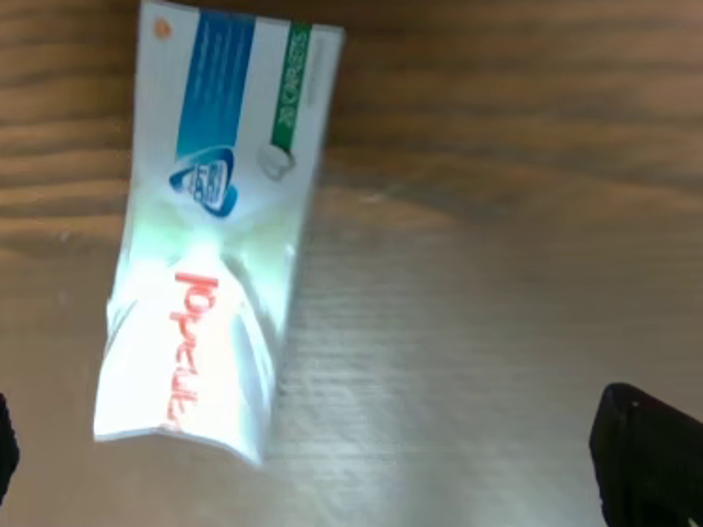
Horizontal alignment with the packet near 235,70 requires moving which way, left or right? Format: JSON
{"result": "left"}
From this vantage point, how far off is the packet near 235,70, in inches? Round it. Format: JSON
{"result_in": 6}
